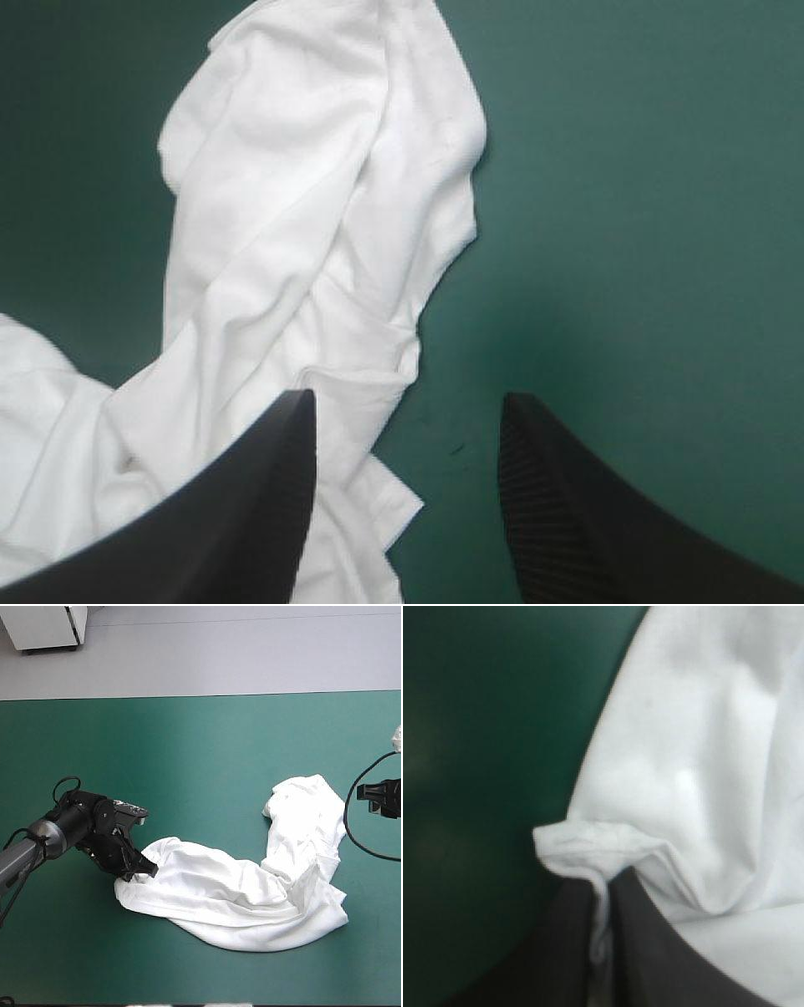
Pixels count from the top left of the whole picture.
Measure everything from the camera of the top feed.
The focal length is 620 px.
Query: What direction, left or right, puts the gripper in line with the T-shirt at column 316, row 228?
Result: left
